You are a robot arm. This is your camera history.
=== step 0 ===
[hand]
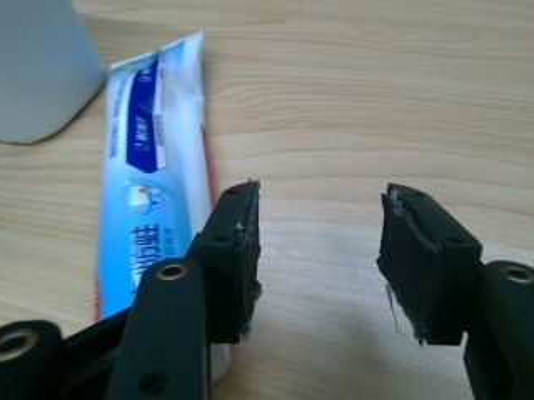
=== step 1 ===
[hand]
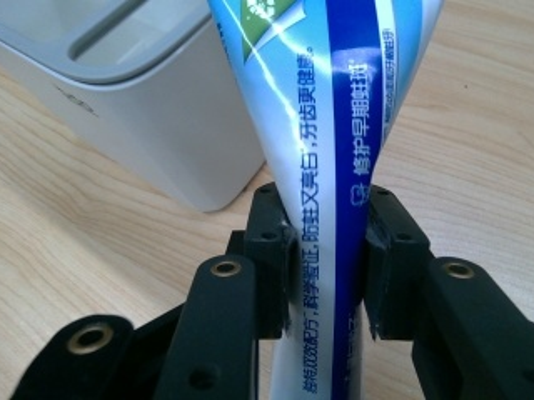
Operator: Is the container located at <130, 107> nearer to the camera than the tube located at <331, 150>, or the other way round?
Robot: the tube
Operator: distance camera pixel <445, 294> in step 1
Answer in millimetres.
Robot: 63 millimetres
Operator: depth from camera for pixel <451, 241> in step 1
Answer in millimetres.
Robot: 190 millimetres
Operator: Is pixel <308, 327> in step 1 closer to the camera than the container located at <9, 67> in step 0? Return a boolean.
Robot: true
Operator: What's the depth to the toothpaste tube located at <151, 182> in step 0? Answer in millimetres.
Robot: 129 millimetres
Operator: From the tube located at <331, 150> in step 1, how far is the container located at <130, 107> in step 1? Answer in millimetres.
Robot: 85 millimetres
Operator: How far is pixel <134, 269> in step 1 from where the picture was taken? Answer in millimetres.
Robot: 214 millimetres
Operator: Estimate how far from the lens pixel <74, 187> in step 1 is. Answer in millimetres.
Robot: 247 millimetres
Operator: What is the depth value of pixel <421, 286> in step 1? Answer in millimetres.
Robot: 73 millimetres
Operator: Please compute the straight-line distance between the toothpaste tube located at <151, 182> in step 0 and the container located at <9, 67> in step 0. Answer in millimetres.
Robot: 93 millimetres
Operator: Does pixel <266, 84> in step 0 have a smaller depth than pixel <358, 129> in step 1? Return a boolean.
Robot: false
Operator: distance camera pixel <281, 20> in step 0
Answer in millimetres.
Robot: 240 millimetres
